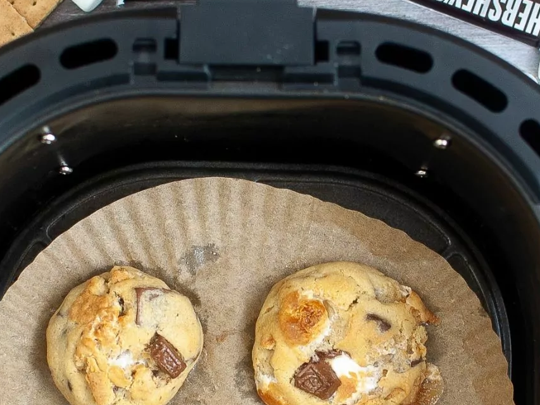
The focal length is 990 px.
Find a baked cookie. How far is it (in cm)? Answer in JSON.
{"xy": [342, 348], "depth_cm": 37.5}
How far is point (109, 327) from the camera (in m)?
0.369
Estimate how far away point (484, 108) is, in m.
0.321
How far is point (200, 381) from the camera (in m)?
0.389
